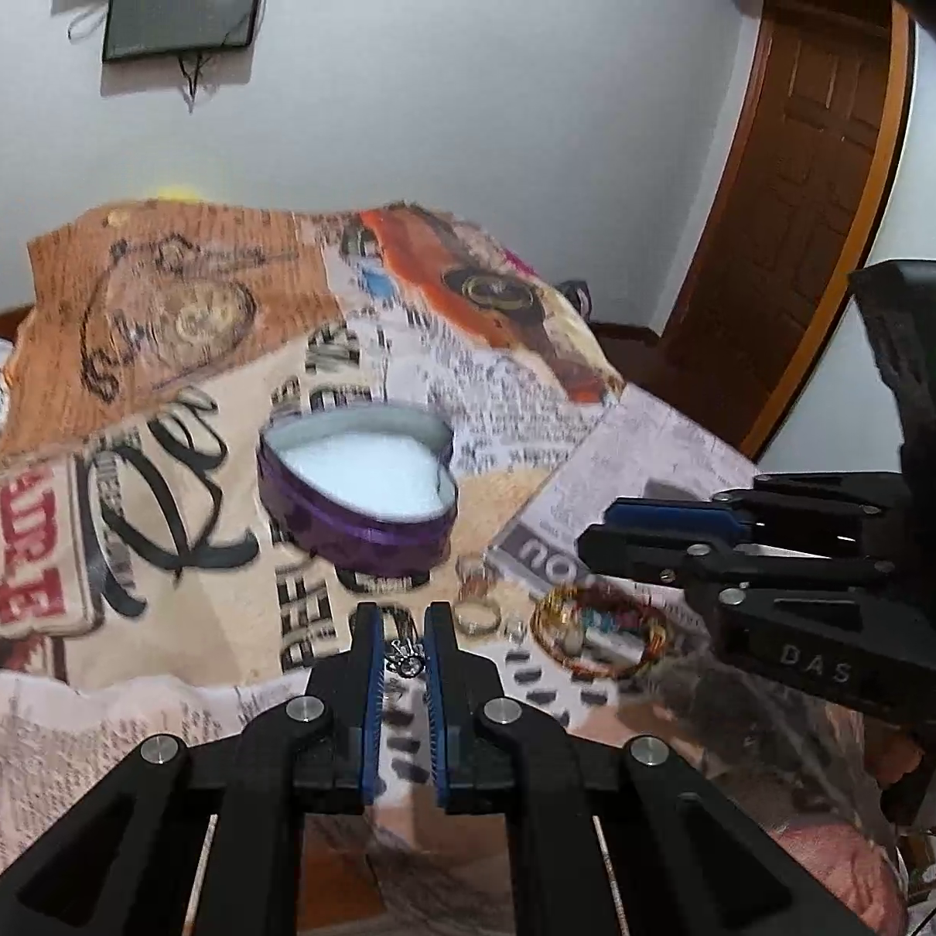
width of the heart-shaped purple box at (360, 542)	0.094 m
